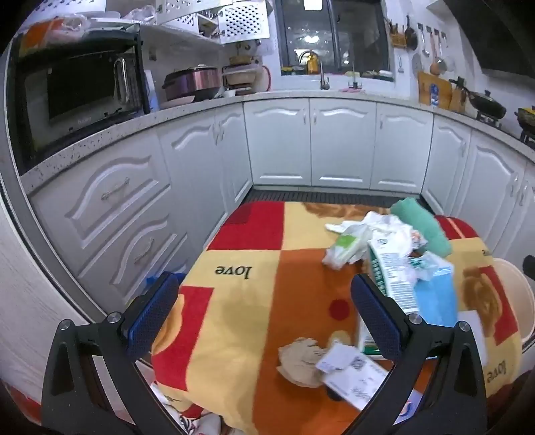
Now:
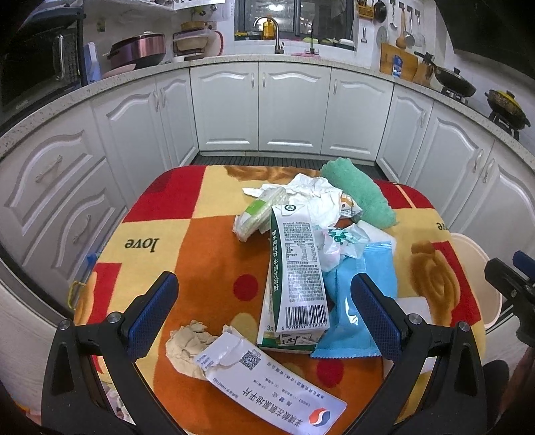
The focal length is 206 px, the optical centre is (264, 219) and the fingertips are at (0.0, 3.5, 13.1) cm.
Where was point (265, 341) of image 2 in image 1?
[367, 348]
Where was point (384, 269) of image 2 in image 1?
[446, 289]
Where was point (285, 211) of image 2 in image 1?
[379, 245]
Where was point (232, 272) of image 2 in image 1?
[325, 297]
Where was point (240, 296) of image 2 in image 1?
[335, 317]
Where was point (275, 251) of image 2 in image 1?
[378, 275]
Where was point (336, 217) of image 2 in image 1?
[410, 248]
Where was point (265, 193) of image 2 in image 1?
[351, 229]
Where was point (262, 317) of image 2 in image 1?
[361, 331]
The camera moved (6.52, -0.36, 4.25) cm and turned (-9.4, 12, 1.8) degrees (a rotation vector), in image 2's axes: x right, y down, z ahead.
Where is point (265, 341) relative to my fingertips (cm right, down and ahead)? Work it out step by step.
In image 1: (367, 348)
Lens distortion: too large to triangulate
Estimated depth ≈ 14.8 cm
Right of the camera ≈ 0.1 cm
Down from the camera ≈ 10.0 cm
From the fingertips = (right, down, depth) − fingertips = (0.1, 10.0, 14.8) − (0.0, 3.5, 13.1) = (0.1, 6.5, 1.7) cm
Between the fingers? no
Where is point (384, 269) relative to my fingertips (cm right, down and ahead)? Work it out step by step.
In image 1: (446, 289)
Lens distortion: too large to triangulate
Estimated depth ≈ 18.3 cm
Right of the camera ≈ 12.5 cm
Down from the camera ≈ 5.2 cm
From the fingertips = (right, down, depth) − fingertips = (12.5, 5.2, 18.3) − (0.0, 3.5, 13.1) = (12.5, 1.7, 5.2) cm
Between the fingers? no
